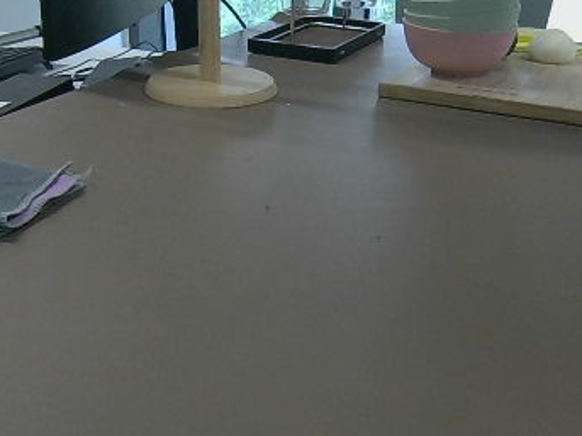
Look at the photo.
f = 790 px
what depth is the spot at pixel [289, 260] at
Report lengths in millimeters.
Approx. 529 millimeters.

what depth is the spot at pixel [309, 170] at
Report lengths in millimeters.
Approx. 685 millimeters.

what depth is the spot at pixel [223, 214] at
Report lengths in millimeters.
Approx. 595 millimeters.

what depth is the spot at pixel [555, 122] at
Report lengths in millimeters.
Approx. 819 millimeters.

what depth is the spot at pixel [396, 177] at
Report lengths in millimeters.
Approx. 671 millimeters.

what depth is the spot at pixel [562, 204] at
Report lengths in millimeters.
Approx. 621 millimeters.

